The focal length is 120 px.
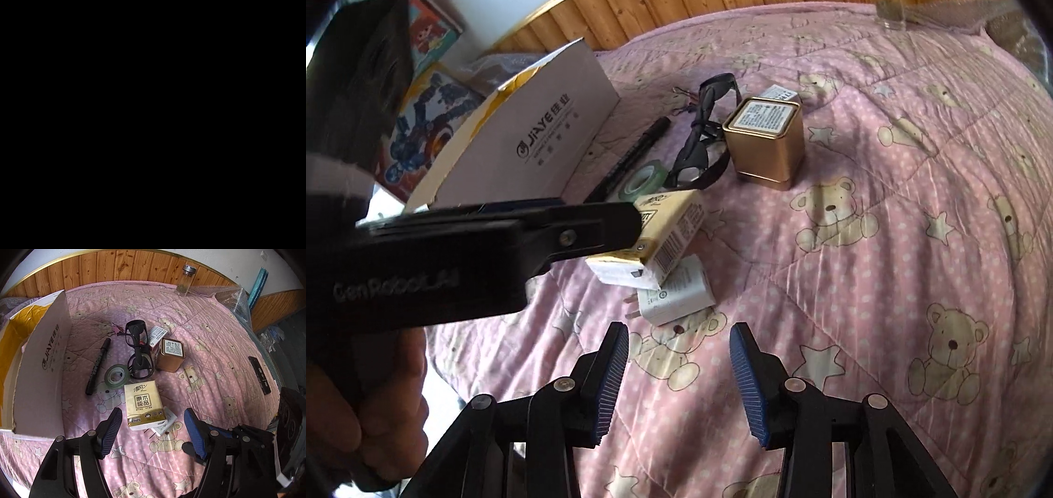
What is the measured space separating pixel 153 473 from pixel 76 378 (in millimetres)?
222

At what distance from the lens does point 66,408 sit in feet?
0.55

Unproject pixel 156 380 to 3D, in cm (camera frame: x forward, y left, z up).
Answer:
(22.8, -0.7, -0.4)

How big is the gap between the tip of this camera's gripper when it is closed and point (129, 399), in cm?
5.4

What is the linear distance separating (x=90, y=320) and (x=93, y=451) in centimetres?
34.1

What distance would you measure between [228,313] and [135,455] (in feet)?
2.68

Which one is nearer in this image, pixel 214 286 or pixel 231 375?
pixel 231 375

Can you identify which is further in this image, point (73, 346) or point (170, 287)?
point (170, 287)

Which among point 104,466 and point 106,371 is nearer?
point 104,466

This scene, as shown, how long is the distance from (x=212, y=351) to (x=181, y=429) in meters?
0.24

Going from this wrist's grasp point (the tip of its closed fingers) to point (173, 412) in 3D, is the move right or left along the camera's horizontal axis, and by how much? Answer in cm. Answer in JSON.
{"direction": "right", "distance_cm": 3.7}

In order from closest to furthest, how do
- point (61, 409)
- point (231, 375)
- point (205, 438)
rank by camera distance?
point (205, 438), point (61, 409), point (231, 375)

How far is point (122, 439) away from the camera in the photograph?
16.6cm

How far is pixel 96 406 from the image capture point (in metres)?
0.18

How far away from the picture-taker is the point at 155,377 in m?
0.23

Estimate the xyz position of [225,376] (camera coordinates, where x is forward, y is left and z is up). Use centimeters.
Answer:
(27.4, -19.6, 0.8)

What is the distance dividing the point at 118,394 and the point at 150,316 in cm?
26.2

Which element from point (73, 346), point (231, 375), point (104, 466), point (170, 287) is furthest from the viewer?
point (170, 287)

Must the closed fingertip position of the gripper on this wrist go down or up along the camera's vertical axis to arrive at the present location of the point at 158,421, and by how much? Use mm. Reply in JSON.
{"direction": "down", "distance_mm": 24}

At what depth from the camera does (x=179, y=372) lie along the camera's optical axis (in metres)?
0.25

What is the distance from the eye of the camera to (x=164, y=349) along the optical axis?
0.21 meters

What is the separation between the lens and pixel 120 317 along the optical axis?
0.30 meters

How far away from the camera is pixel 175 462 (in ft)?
0.52

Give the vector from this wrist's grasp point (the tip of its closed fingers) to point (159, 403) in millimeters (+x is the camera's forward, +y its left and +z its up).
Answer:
(37, -10, -1)

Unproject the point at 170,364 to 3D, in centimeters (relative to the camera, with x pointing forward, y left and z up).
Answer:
(22.5, -3.4, 2.8)

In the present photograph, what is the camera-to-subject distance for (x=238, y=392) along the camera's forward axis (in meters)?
0.26

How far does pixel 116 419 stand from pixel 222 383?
264 mm
